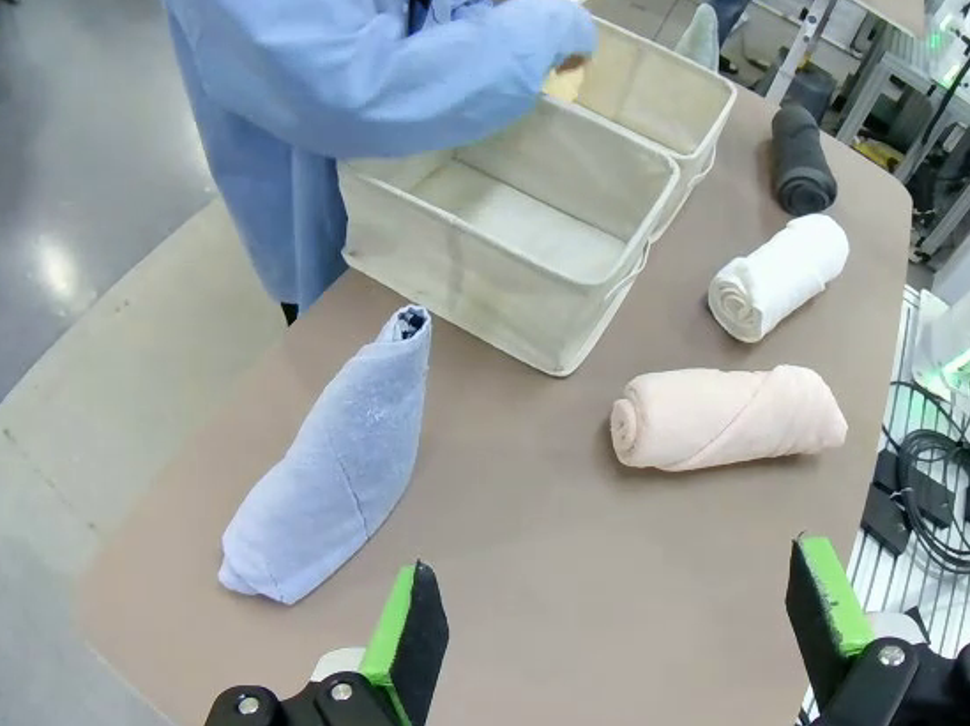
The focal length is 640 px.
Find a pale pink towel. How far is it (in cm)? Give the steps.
Position in the image: (677, 419)
Endpoints: (722, 370), (732, 462)
Size in the image = √((732 - 722)² + (462 - 370)²) = 93 px
Actual size ≈ 8.5 cm
Distance from the camera = focal length · actual size / size in the image = 640 · 8.5 / 93 = 58.5 cm
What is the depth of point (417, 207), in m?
0.52
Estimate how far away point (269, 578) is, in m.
0.44
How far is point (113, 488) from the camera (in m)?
1.25
